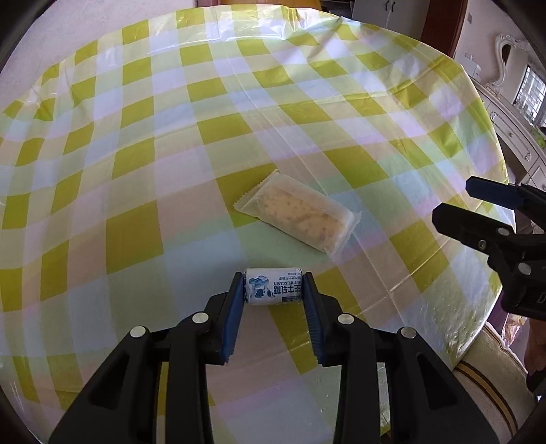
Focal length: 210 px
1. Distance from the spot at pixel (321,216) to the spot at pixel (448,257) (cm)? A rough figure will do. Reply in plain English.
Roughly 15 cm.
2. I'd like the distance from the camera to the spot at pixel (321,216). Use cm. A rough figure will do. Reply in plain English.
The spot at pixel (321,216) sits about 15 cm away.
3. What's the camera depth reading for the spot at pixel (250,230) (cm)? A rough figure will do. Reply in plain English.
16 cm from the camera.
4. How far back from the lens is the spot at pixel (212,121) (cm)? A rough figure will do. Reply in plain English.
Its depth is about 23 cm.
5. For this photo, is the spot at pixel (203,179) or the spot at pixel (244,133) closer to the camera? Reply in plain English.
The spot at pixel (203,179), I think.
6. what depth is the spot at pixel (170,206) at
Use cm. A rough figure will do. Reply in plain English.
The camera is 16 cm from the spot at pixel (170,206).
